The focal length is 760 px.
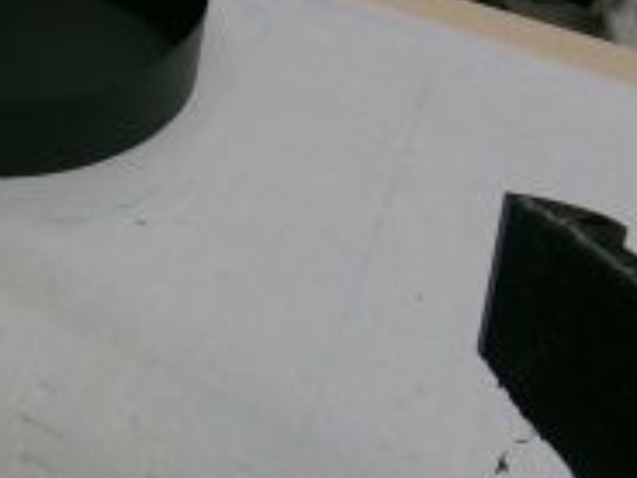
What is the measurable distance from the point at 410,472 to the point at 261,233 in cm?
8.7

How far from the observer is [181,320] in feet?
0.681

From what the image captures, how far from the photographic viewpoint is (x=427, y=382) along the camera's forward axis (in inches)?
8.42

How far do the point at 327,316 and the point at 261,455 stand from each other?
0.052m

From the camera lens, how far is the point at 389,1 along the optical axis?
40.1 cm

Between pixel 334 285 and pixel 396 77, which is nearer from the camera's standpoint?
pixel 334 285

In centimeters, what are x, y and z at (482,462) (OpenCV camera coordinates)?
(4.0, 5.7, 19.9)

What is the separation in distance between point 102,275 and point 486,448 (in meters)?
0.113

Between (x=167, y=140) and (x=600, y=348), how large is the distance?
0.195 m

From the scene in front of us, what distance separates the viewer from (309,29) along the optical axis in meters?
0.342

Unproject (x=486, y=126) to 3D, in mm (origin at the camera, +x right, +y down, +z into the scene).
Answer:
(62, -43, 314)

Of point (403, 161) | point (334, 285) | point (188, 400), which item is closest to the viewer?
point (188, 400)

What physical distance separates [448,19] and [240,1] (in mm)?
110

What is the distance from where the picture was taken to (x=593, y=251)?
0.322ft

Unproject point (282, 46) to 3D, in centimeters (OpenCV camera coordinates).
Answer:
(-1.7, -8.1, 32.7)

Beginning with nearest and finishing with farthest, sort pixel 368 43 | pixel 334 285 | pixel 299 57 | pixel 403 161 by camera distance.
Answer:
pixel 334 285, pixel 403 161, pixel 299 57, pixel 368 43

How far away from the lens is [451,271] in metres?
0.249

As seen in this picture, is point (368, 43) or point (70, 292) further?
point (368, 43)

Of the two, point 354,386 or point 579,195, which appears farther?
point 579,195

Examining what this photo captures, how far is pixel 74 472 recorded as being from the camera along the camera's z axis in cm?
16.7

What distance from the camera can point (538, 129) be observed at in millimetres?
320

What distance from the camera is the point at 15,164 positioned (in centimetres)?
22.9

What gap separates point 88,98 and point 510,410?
151mm
